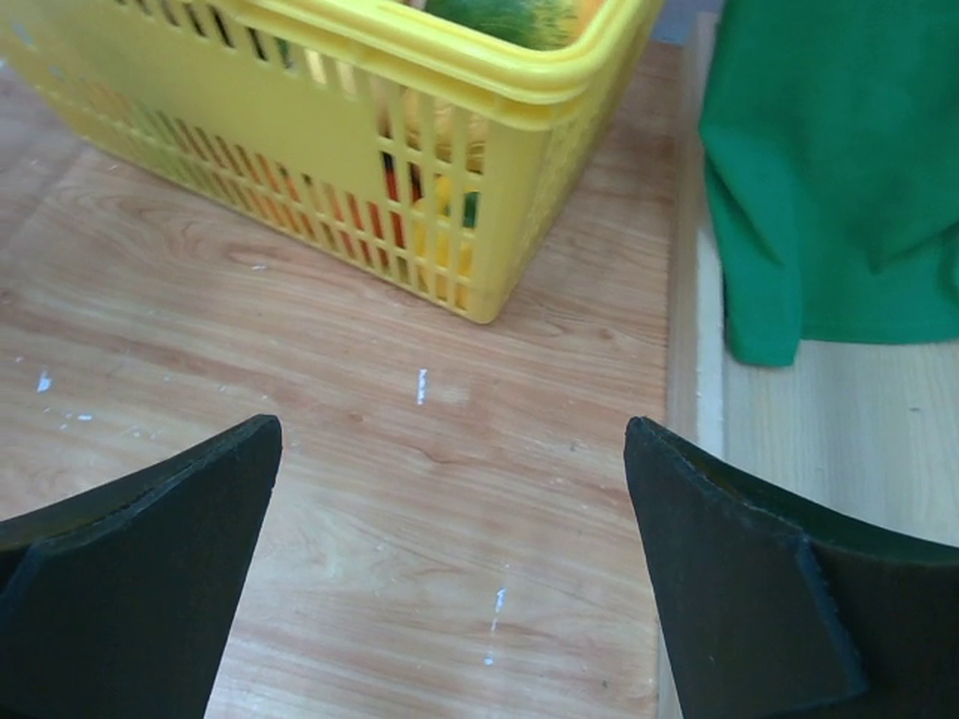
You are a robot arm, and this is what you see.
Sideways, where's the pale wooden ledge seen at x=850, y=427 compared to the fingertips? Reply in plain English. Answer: In the left-right direction, the pale wooden ledge seen at x=850, y=427 is displaced from the claw by 257 mm to the right.
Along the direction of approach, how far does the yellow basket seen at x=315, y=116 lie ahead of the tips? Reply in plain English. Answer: The axial distance from the jaws to the yellow basket seen at x=315, y=116 is 182 mm.
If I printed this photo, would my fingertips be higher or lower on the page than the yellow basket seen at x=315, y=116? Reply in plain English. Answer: The fingertips are lower in the photo.
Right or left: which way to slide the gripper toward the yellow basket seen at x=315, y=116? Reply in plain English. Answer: Relative to the end effector, the yellow basket seen at x=315, y=116 falls on the left.
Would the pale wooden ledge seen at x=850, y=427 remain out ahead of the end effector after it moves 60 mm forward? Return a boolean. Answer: True
